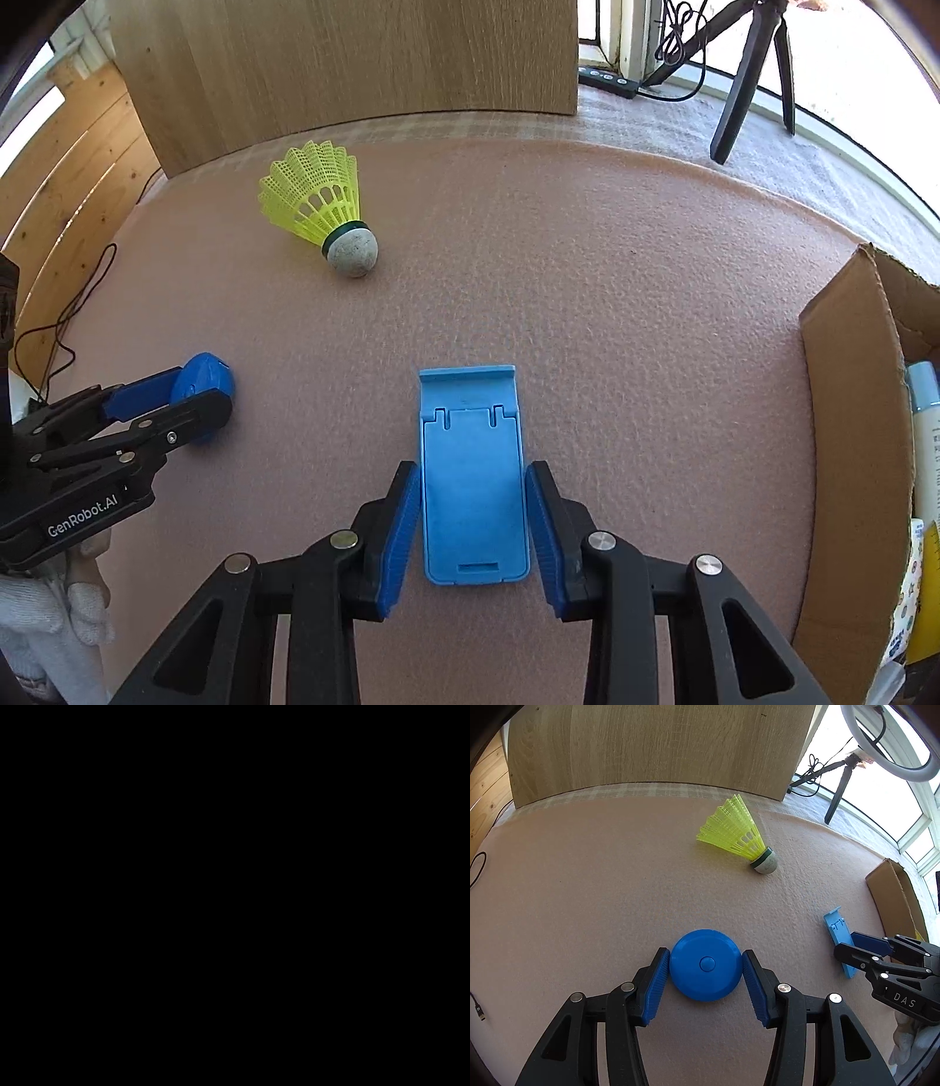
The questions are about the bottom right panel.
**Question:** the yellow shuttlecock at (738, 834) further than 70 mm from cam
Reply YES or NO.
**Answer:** YES

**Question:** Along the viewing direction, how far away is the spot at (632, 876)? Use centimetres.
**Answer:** I'd estimate 15.2 cm.

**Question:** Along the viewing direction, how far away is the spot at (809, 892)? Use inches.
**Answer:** 7.2 in from the camera.

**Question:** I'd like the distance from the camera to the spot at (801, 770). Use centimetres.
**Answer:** About 28.5 cm from the camera.

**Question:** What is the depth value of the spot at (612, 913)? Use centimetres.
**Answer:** 13.3 cm.

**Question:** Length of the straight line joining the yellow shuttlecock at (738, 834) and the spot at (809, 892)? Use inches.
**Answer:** Looks like 4.2 in.

